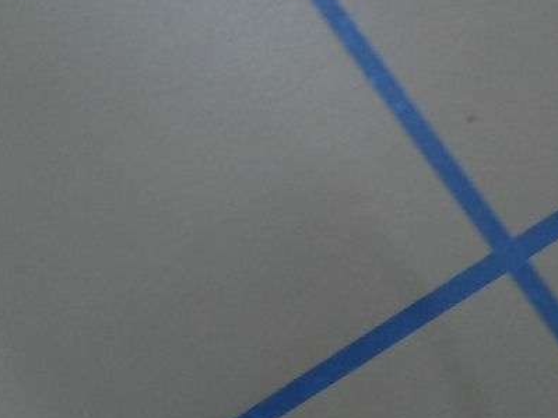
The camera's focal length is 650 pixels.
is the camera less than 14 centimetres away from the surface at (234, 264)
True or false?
false
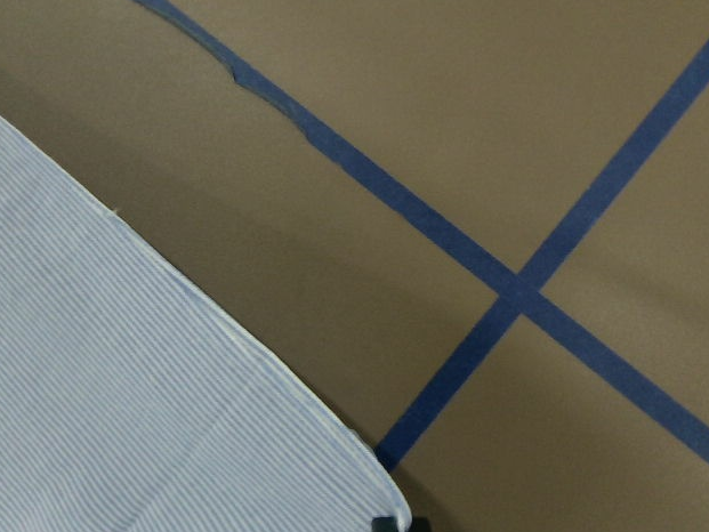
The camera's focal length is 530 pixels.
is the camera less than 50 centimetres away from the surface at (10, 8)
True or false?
true
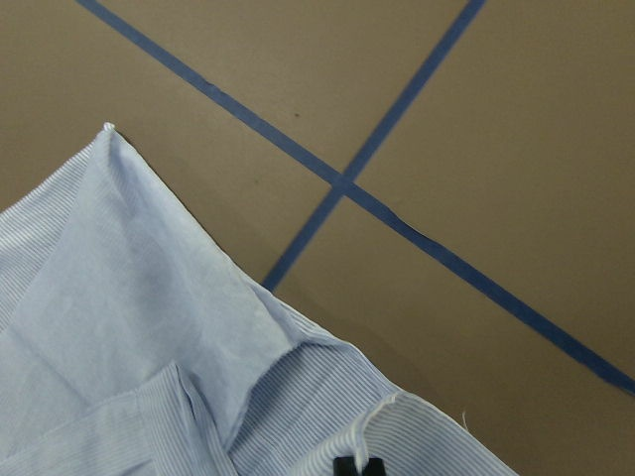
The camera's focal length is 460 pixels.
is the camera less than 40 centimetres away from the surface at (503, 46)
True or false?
true
